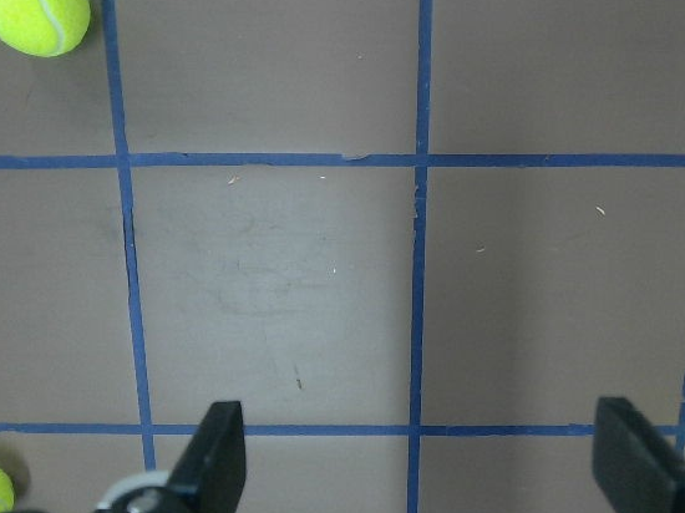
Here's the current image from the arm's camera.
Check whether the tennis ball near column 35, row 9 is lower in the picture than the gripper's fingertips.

no

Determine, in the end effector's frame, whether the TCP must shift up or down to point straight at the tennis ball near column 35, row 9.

up

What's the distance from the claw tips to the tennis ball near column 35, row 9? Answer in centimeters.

roughly 39.1 cm

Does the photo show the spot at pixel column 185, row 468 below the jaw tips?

yes

